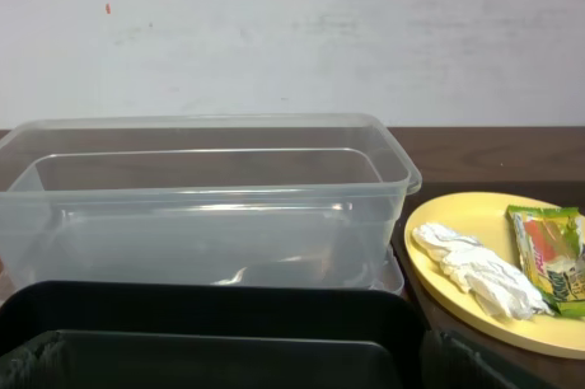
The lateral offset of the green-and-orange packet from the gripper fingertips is 0.260 meters to the right.
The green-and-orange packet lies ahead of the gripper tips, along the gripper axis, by 0.212 meters.
